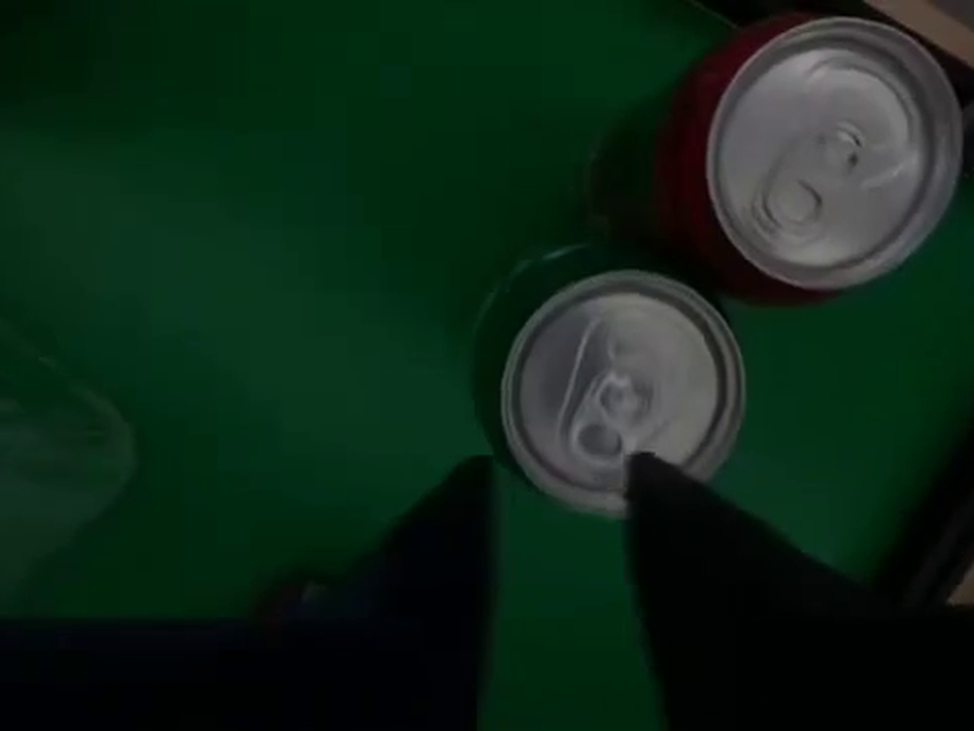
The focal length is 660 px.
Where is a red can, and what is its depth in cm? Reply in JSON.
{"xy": [804, 149], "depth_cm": 14.4}
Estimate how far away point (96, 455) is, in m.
0.277
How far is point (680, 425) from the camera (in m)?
0.155
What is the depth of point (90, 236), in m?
0.263
